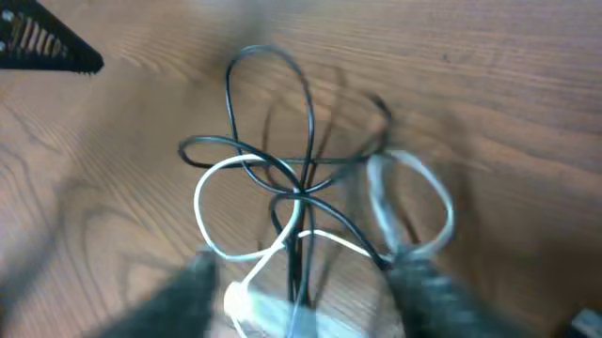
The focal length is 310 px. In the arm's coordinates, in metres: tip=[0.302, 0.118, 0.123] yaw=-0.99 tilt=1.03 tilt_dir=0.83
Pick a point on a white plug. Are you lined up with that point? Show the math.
White plug: pixel (254, 305)
Where the gripper would land if it went straight down: (375, 318)
Offset right in the image ≈ -0.092 m
Offset up in the image ≈ 0.011 m
Image right, in the arm's axes = (cos(yaw), sin(yaw)) = (cos(-0.99), sin(-0.99)) = (0.549, -0.836)
Image up, in the arm's axes = (-sin(yaw), cos(yaw)) = (0.836, 0.549)
Move = offset right × image right + offset up × image up = -0.092 × (0.549, -0.836) + 0.011 × (0.836, 0.549) = (-0.041, 0.083) m
Goal = tip + move = (0.302, 0.118) + (-0.041, 0.083) = (0.261, 0.201) m
Length of the move = √((-0.041)² + 0.083²) = 0.093 m
Lined up (within 0.02 m)? 0.093 ≥ 0.02, so no
